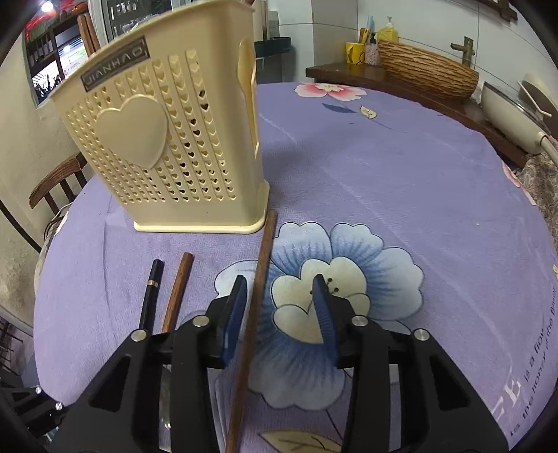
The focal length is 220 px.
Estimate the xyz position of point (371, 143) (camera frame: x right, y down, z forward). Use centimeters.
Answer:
(11.6, -10.2, 23.8)

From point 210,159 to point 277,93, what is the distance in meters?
0.337

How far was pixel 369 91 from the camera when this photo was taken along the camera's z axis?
384 mm

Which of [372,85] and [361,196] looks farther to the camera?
[372,85]

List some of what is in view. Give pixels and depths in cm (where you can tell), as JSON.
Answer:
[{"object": "cream perforated utensil holder", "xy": [167, 146], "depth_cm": 10.6}, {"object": "cream pan", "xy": [513, 115]}, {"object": "wicker basket", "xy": [425, 73], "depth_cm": 38.6}, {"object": "long brown chopstick", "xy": [262, 272], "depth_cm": 13.9}]

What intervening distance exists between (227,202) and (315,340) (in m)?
0.106

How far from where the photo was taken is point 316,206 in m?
0.179

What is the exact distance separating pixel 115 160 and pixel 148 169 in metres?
0.029

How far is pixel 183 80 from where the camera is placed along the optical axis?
74 millimetres

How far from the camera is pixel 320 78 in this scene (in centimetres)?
61.1

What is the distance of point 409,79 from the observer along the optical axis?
1.482 feet

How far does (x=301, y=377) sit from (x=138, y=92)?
0.177 metres

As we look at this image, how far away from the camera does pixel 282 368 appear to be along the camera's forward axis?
105 mm

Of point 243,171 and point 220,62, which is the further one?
point 243,171

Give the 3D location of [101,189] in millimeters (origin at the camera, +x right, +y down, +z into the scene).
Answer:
(-261, -53, 233)

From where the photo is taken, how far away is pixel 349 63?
689mm

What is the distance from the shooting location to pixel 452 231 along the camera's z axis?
146mm

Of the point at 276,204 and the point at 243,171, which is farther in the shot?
the point at 276,204
